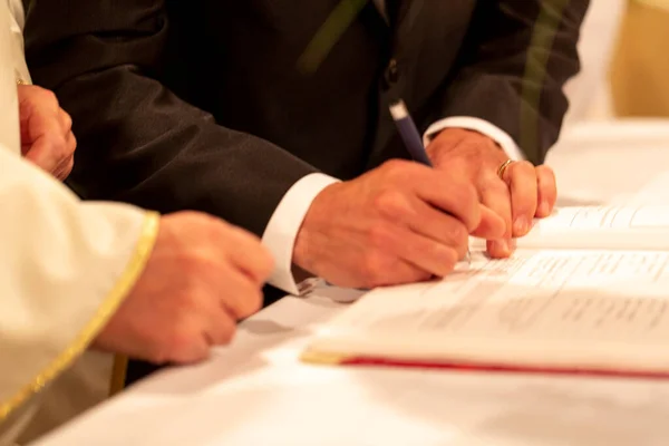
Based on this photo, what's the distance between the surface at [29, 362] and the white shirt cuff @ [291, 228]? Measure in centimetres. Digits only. 25.2
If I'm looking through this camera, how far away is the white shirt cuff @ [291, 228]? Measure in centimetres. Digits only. 86.6
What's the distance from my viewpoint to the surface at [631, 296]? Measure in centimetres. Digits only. 76.9
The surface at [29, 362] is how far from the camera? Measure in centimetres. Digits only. 66.3
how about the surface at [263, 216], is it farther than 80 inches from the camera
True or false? False.
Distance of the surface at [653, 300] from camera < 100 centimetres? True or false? True.
